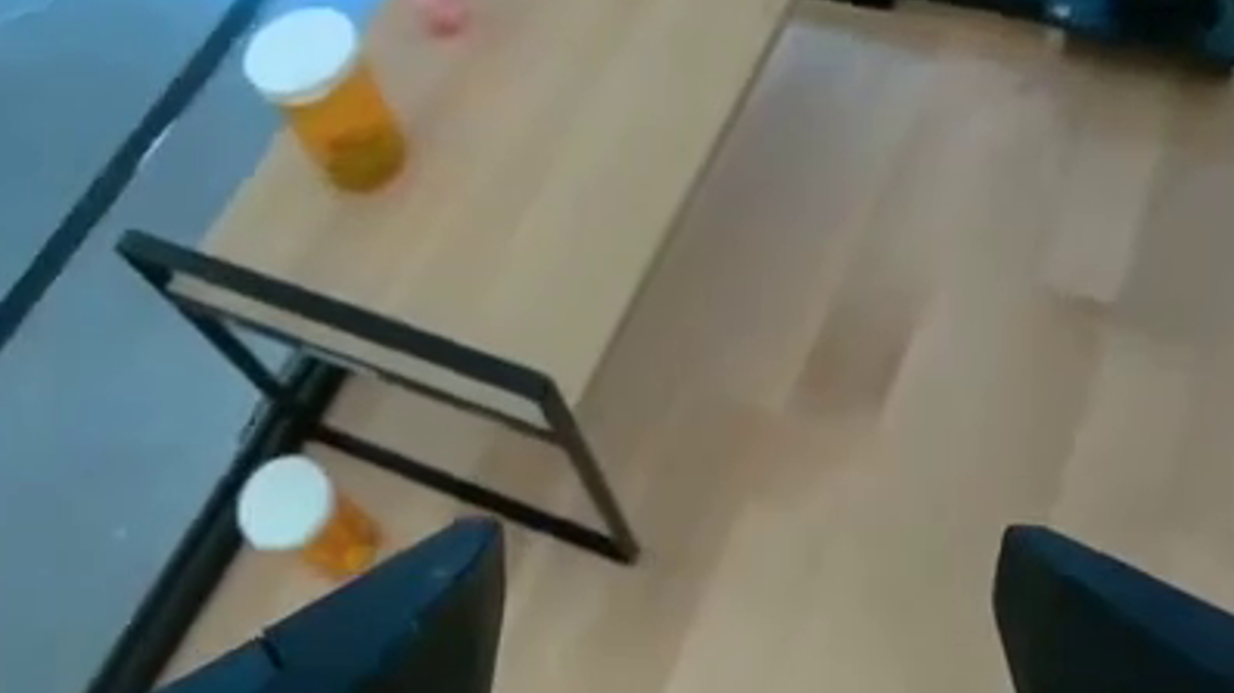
Along the camera's axes, how far is it from the orange medicine bottle at 312,76 to the small orange bottle at 303,517 in each of left/right, up/down and forward/back? In m, please.

left by 0.028 m, down by 0.182 m, forward by 0.068 m

Is the orange medicine bottle at 312,76 narrow enough to fit in a gripper that opens to 0.02 m? Write 1 for yes and 0 for no.

0

Is the small orange bottle at 303,517 narrow enough to fit in a gripper that opens to 0.02 m? Write 1 for yes and 0 for no.

0

